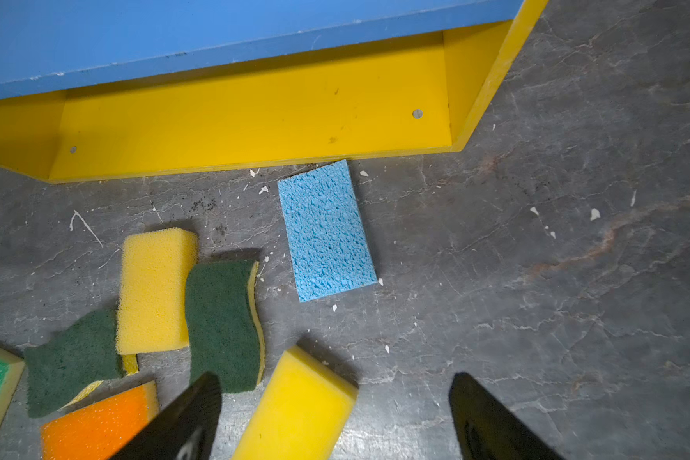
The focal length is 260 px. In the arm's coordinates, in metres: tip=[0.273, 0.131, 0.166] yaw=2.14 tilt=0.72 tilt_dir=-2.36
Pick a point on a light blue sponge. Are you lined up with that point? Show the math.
Light blue sponge: pixel (333, 264)
Spot straight below the gripper: (363, 332)
Error right in the image ≈ -0.026 m
Error up in the image ≈ 0.059 m
Image right, in the arm's axes = (cos(yaw), sin(yaw)) = (cos(2.14), sin(2.14)) = (-0.539, 0.842)
Image up, in the arm's axes = (-sin(yaw), cos(yaw)) = (-0.842, -0.539)
Move = error right × image right + error up × image up = -0.026 × (-0.539, 0.842) + 0.059 × (-0.842, -0.539) = (-0.036, -0.054) m
New position = tip + move = (0.273, 0.131) + (-0.036, -0.054) = (0.237, 0.077) m
Distance to move = √((-0.036)² + (-0.054)²) = 0.065 m
Lined up (within 0.02 m)? 0.065 ≥ 0.02, so no
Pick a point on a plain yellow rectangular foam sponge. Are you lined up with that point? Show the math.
Plain yellow rectangular foam sponge: pixel (306, 403)
Spot straight below the gripper: (363, 332)
Error right in the image ≈ -0.044 m
Error up in the image ≈ -0.049 m
Image right, in the arm's axes = (cos(yaw), sin(yaw)) = (cos(2.14), sin(2.14)) = (-0.539, 0.842)
Image up, in the arm's axes = (-sin(yaw), cos(yaw)) = (-0.842, -0.539)
Move = error right × image right + error up × image up = -0.044 × (-0.539, 0.842) + (-0.049) × (-0.842, -0.539) = (0.065, -0.011) m
New position = tip + move = (0.273, 0.131) + (0.065, -0.011) = (0.338, 0.120) m
Distance to move = √(0.065² + (-0.011)²) = 0.066 m
Lined up (within 0.02 m)? 0.066 ≥ 0.02, so no
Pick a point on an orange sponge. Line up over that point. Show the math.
Orange sponge: pixel (80, 439)
Spot straight below the gripper: (363, 332)
Error right in the image ≈ -0.271 m
Error up in the image ≈ -0.094 m
Image right, in the arm's axes = (cos(yaw), sin(yaw)) = (cos(2.14), sin(2.14)) = (-0.539, 0.842)
Image up, in the arm's axes = (-sin(yaw), cos(yaw)) = (-0.842, -0.539)
Move = error right × image right + error up × image up = -0.271 × (-0.539, 0.842) + (-0.094) × (-0.842, -0.539) = (0.225, -0.178) m
New position = tip + move = (0.273, 0.131) + (0.225, -0.178) = (0.498, -0.047) m
Distance to move = √(0.225² + (-0.178)²) = 0.287 m
Lined up to begin with (within 0.02 m)? 0.287 ≥ 0.02, so no
